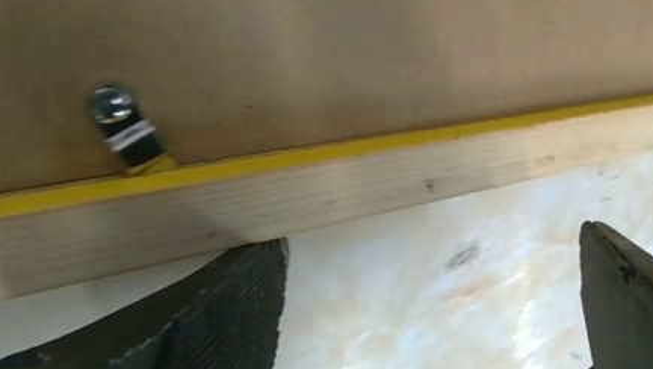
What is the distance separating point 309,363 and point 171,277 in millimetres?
49

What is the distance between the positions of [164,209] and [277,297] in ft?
0.098

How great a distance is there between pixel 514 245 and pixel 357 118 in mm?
76

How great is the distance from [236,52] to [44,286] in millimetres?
56

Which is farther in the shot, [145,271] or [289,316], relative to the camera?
[289,316]

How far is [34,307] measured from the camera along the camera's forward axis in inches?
5.40

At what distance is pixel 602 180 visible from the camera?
0.208m

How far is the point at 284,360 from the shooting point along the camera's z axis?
0.171 metres

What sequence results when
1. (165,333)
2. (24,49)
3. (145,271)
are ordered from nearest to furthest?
1. (165,333)
2. (24,49)
3. (145,271)

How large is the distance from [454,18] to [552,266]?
0.098m

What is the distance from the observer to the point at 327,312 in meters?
0.173

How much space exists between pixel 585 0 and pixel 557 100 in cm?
2.9

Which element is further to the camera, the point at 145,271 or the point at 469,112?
the point at 469,112

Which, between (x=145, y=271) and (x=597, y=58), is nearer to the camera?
(x=145, y=271)

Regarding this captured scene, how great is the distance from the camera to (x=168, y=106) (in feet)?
0.436

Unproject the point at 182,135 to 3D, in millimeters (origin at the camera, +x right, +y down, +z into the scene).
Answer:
(-28, -10, 136)

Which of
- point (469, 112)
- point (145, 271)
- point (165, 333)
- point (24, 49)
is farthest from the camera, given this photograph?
point (469, 112)

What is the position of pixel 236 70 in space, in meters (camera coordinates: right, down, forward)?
(-0.018, -0.023, 0.136)

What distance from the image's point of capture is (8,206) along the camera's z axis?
0.406 ft

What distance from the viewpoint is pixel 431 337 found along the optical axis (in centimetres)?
19.4

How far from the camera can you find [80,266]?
0.131 m

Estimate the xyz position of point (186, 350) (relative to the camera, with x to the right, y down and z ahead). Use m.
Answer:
(-0.018, 0.022, 0.093)

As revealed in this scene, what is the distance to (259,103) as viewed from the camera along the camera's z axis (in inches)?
5.54
